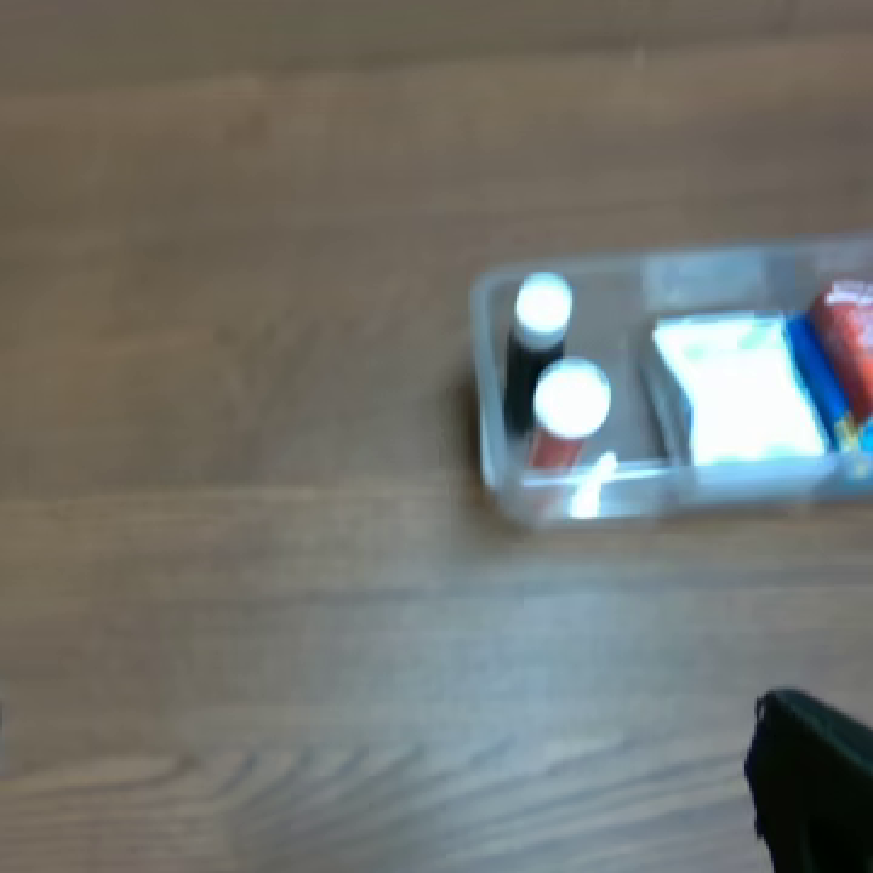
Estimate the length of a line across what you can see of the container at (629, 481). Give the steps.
Physical span ≈ 15.7 cm
Edge pixels: (783, 244), (804, 503)
Span in pixels = √((804 − 783)² + (503 − 244)²) = 260 px
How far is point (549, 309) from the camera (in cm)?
42.2
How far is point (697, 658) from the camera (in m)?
0.46
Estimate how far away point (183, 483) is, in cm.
51.4
